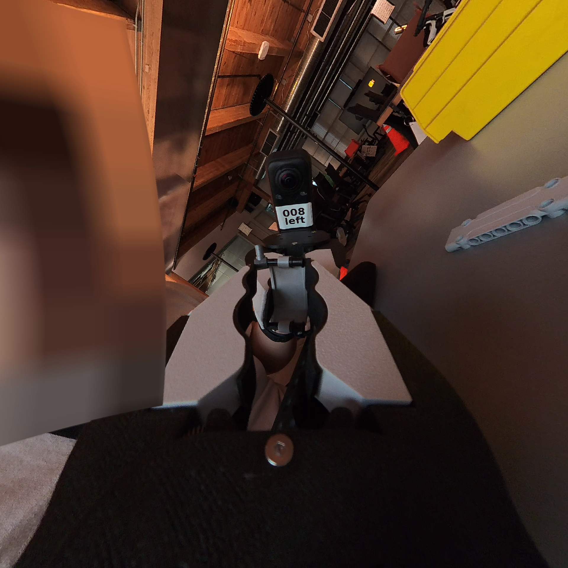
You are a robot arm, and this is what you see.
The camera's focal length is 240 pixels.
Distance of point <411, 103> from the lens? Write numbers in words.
Two hundred seventy-six millimetres

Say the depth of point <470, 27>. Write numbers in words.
Two hundred twenty-two millimetres

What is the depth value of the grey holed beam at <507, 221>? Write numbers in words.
One hundred forty-two millimetres

